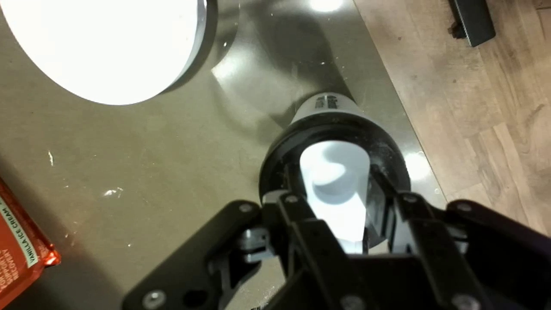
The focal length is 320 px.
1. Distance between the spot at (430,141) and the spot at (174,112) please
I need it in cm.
121.8
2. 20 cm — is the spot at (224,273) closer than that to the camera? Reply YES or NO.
YES.
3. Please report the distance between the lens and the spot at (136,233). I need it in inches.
16.5
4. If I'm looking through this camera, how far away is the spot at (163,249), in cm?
42.5
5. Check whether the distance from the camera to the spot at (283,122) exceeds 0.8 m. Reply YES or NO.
NO.
